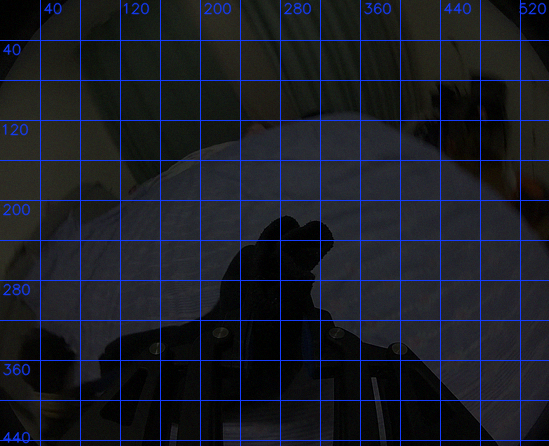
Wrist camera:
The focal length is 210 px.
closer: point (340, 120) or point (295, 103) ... point (340, 120)
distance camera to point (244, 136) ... 1.82 m
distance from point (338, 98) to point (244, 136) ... 0.96 m
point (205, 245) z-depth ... 0.48 m
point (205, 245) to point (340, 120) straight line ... 0.93 m
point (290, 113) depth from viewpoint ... 1.71 m
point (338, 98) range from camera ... 1.58 m
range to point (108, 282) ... 0.52 m
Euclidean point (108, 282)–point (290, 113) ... 1.86 m
